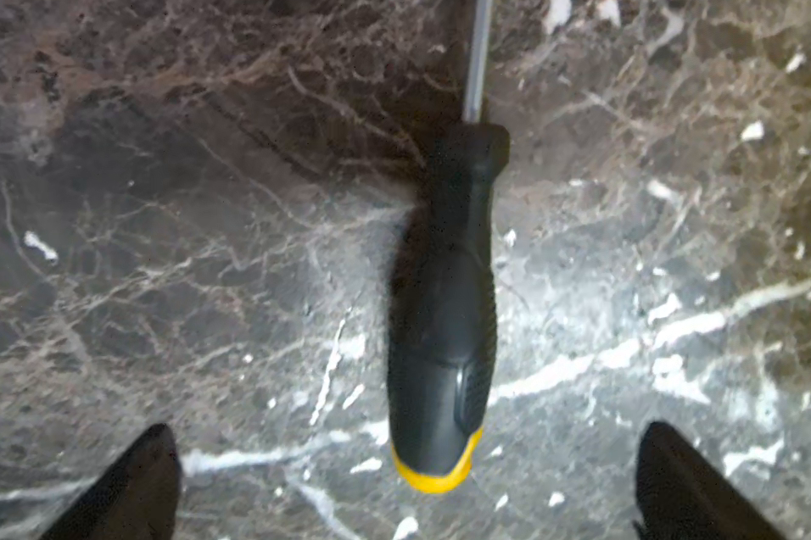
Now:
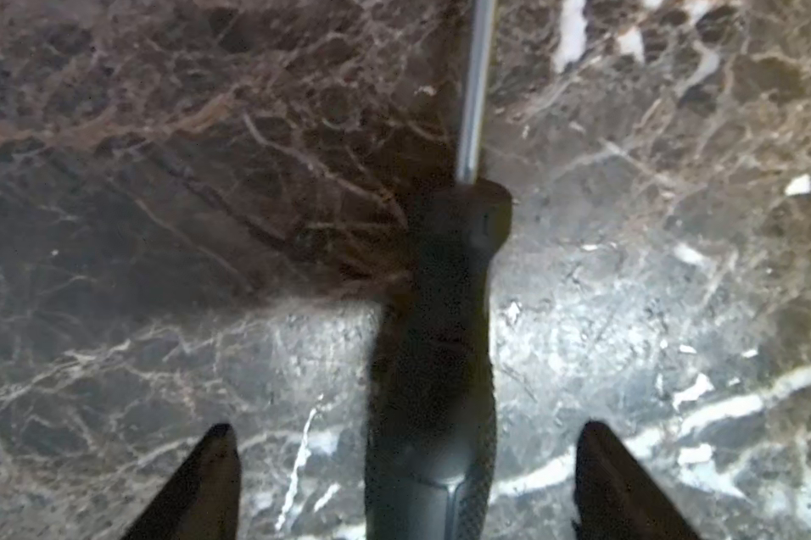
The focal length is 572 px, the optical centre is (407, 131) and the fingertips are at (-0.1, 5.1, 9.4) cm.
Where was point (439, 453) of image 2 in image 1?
[450, 338]
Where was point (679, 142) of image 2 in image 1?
[650, 94]
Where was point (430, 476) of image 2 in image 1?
[443, 357]
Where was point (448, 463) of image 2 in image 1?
[457, 346]
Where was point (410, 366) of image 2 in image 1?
[426, 274]
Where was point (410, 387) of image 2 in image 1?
[426, 291]
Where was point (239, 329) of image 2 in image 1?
[282, 250]
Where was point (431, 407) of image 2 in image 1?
[445, 303]
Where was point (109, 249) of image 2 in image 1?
[176, 181]
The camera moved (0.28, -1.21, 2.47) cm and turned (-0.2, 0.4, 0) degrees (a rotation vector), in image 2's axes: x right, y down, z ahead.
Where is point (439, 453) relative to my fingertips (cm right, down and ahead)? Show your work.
In image 1: (450, 338)
Lens distortion: small
Without the rotation = (450, 338) rotated by (0.2, -0.4, 0) degrees = (446, 336)
Parallax in y = 336 − 453 = -117 px
Pixels from centre = 336 − 131 = 205 px
Depth = (focal length × move down − pixels from centre × move ahead) ÷ parallax = (572 × (-1.21) − 205 × 2.47) ÷ (-117) = (-692.12 − 506.35) ÷ (-117) = -1198.47 ÷ (-117) = 10.2 cm
Right of the camera ≈ 0.6 cm
Down from the camera ≈ 5.3 cm
From the fingertips = (right, down, depth) − fingertips = (0.6, 5.3, 10.2) − (-0.1, 5.1, 9.4) = (0.7, 0.2, 0.8) cm
Is that point where the fingertips would close? maybe
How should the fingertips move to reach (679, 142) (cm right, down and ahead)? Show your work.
In image 1: (650, 94)
Lens distortion: small
Without the rotation = (650, 94) rotated by (0.2, -0.4, 0) degrees = (645, 92)
Parallax in y = 92 − 142 = -50 px
Pixels from centre = 92 − 131 = -39 px
Depth = (focal length × move down − pixels from centre × move ahead) ÷ parallax = (572 × (-1.21) − (-39) × 2.47) ÷ (-50) = (-692.12 − (-96.33)) ÷ (-50) = -595.79 ÷ (-50) = 11.9 cm
Right of the camera = (x − centre x) × depth ÷ focal length = (679 − 407) × 11.9 ÷ 572 = 5.7 cm
Down from the camera = (y − centre y) × depth ÷ focal length = (142 − 131) × 11.9 ÷ 572 = 0.2 cm
From the fingertips = (right, down, depth) − fingertips = (5.7, 0.2, 11.9) − (-0.1, 5.1, 9.4) = (5.8, -4.9, 2.5) cm
Is that point where the fingertips would close? no
